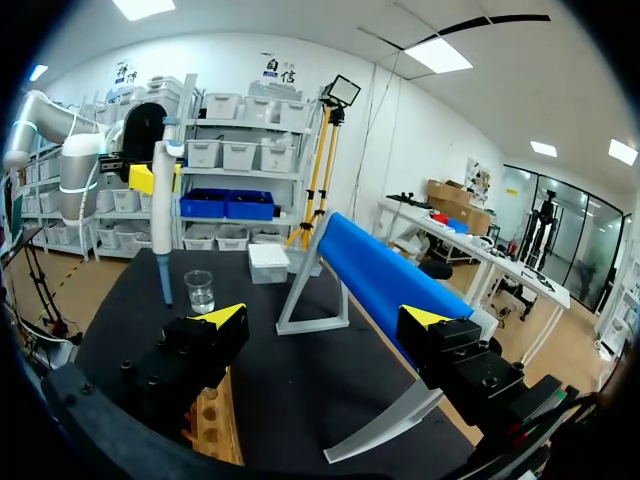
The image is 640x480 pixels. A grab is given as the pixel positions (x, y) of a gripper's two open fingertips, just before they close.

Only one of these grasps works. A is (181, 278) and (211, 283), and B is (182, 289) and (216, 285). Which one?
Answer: B

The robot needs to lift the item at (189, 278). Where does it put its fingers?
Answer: [[182, 290], [217, 285]]

